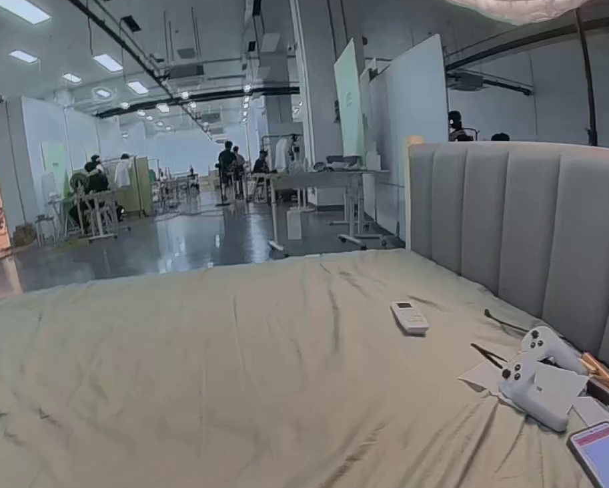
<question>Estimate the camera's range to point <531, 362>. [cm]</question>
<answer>46.4</answer>
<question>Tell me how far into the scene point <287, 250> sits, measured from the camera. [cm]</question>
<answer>349.2</answer>
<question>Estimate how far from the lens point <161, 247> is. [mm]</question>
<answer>4340</answer>
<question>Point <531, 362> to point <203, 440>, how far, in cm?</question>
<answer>45.3</answer>
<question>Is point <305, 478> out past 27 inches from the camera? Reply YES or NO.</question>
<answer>NO</answer>
